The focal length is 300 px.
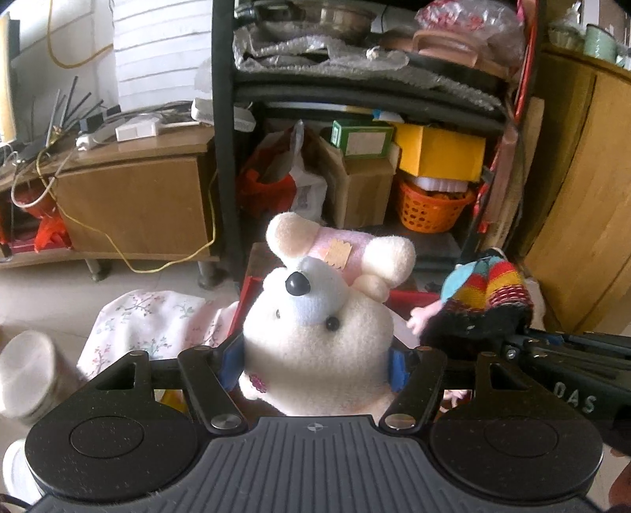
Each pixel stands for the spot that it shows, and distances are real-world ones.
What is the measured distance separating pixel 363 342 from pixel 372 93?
45.3 cm

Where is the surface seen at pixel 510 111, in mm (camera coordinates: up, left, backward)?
(297, -374, -413)

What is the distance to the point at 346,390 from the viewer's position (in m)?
0.108

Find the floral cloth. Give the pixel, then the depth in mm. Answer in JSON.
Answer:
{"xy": [150, 316], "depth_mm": 341}

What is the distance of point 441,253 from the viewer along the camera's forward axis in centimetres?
69.6

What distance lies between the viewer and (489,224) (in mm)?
618

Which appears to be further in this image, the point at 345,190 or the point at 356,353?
the point at 345,190

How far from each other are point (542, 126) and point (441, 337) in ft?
2.722

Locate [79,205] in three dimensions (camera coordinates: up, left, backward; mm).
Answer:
(141, 541, -508)

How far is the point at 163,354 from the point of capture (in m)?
0.306

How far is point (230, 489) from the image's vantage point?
0.040m

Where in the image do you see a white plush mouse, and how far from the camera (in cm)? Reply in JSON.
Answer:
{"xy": [318, 336], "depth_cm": 10.9}

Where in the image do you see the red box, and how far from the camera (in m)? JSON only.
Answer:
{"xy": [406, 296], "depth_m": 0.322}

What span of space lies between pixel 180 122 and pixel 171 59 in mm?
279

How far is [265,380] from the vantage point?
0.112m

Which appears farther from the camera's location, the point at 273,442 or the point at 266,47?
the point at 266,47

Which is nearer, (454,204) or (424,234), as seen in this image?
(454,204)

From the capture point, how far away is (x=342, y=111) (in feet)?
2.557

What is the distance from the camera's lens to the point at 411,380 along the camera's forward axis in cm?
7.9

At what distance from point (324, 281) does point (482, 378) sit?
0.212 feet
